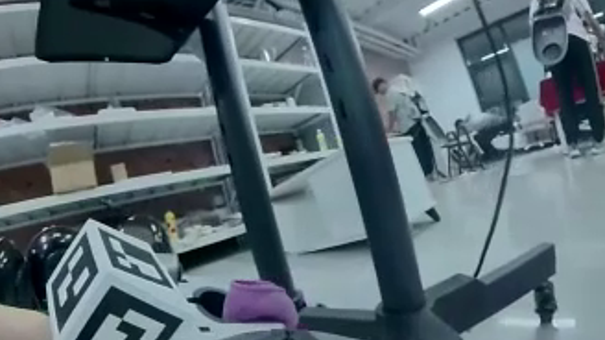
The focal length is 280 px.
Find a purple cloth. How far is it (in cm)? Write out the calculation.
Position in the image: (253, 300)
Endpoints: (226, 299), (294, 306)
Apparent size = √((294 − 226)² + (306 − 299)²) = 68 px
Actual size ≈ 6.7 cm
Depth = focal length × actual size / apparent size = 280 × 6.7 / 68 = 27.6 cm
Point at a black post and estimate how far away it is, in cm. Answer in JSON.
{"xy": [233, 106], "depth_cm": 41.7}
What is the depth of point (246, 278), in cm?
124.0
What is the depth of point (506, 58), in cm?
454.1
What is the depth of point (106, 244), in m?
0.158
